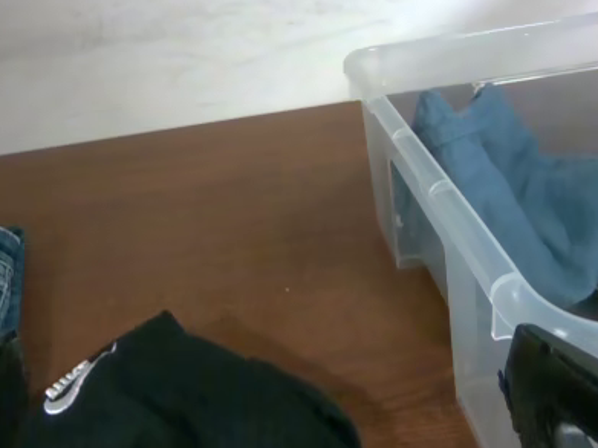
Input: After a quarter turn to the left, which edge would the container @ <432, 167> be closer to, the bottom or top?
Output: Top
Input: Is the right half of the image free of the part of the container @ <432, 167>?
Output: No
